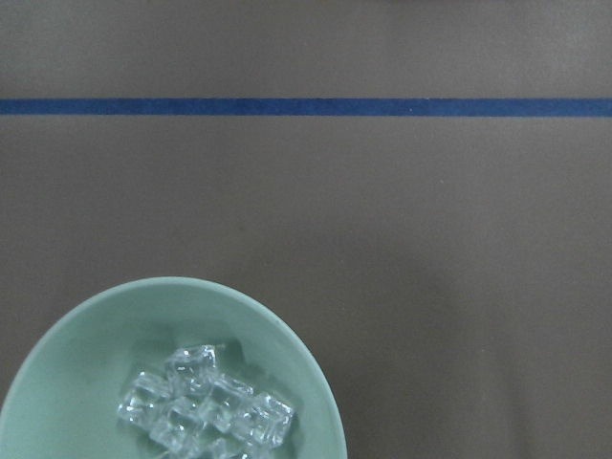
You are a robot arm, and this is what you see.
Say whether the spot at pixel (46,426) sits closer to the lens than the spot at pixel (40,80) does.
A. Yes B. No
Answer: A
Determine the distance from the spot at pixel (40,80) to the spot at pixel (180,23).
A. 90 millimeters B. 148 millimeters C. 243 millimeters
Answer: A
Find the distance between the spot at pixel (344,49) and the camera.
A. 135 millimeters B. 240 millimeters
Answer: B
Not the pixel distance, the real one: how far is the spot at pixel (100,392) from the spot at pixel (383,54)?
A. 338 millimeters B. 217 millimeters
Answer: B
Estimate depth: the spot at pixel (383,54).
A. 237 millimeters B. 392 millimeters
Answer: A
